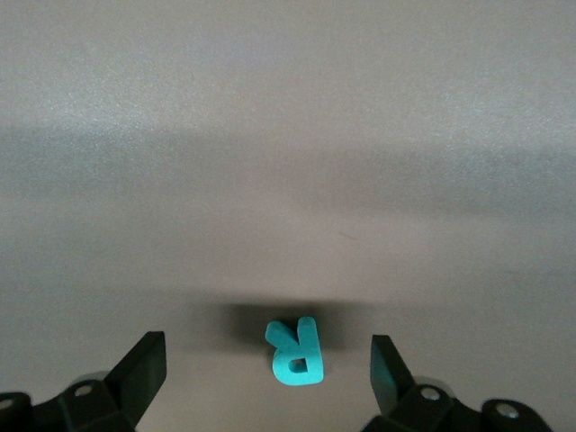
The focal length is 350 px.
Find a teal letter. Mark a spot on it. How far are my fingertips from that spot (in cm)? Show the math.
Where the fingertips would meet: at (268, 351), depth ≈ 16.4 cm
Teal letter: at (297, 364), depth ≈ 18.3 cm
Ahead = object depth - fingertip depth = 18.3 - 16.4 = 1.9 cm
Right of the fingertips ≈ 1.4 cm
Down from the fingertips ≈ 1.4 cm
Total distance = √(ahead² + right² + down²) = √(1.9² + 1.4² + 1.4²) = 2.7 cm
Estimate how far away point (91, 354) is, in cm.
18.8
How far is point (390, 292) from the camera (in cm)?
17.4
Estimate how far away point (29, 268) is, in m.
0.180
